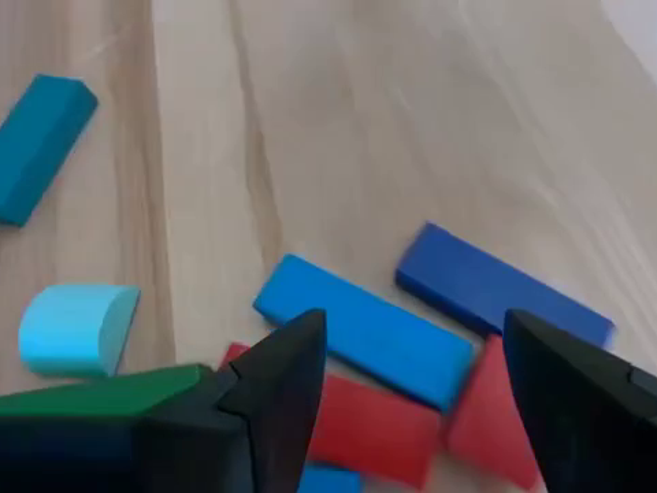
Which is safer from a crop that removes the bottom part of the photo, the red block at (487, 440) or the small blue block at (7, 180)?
The small blue block.
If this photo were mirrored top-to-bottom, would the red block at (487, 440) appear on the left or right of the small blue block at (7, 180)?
Right.
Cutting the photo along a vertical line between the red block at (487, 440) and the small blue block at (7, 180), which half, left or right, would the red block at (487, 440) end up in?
Right.
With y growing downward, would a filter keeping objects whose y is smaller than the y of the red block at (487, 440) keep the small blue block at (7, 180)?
Yes.
